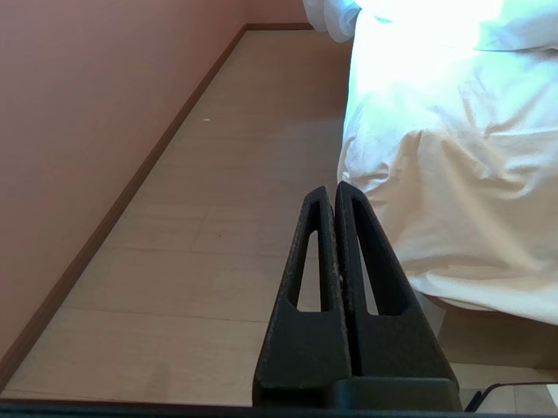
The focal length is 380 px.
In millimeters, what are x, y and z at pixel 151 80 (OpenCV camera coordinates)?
(-411, -418, 1258)

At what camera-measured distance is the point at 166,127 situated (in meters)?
1.380

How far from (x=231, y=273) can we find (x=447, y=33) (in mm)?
683

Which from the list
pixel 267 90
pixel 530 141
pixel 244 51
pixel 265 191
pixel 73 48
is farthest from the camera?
pixel 244 51

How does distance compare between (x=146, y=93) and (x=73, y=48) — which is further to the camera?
(x=146, y=93)

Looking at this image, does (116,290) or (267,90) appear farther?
(267,90)

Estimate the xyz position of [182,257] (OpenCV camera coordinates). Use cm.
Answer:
(-24.6, 12.6, 99.0)

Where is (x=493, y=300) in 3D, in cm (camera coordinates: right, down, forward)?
(27.9, 11.9, 47.4)

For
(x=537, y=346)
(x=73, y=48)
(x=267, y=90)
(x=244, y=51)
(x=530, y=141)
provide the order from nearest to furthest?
(x=530, y=141) < (x=537, y=346) < (x=73, y=48) < (x=267, y=90) < (x=244, y=51)

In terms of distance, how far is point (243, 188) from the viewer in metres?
1.165

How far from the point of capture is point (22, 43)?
0.779m

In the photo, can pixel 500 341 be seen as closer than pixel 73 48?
Yes

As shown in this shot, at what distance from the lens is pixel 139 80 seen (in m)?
1.191

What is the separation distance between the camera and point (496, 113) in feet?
1.322

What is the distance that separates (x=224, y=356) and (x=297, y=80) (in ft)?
4.044

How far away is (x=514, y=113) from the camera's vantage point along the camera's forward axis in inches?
15.70

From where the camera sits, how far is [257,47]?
1919mm

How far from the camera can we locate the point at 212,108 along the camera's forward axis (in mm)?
1512

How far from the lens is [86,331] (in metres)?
0.860

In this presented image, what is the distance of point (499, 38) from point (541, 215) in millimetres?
224

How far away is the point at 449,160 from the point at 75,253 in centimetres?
89.7

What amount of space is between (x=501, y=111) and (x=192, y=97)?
53.27 inches

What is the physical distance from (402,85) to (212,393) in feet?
2.143
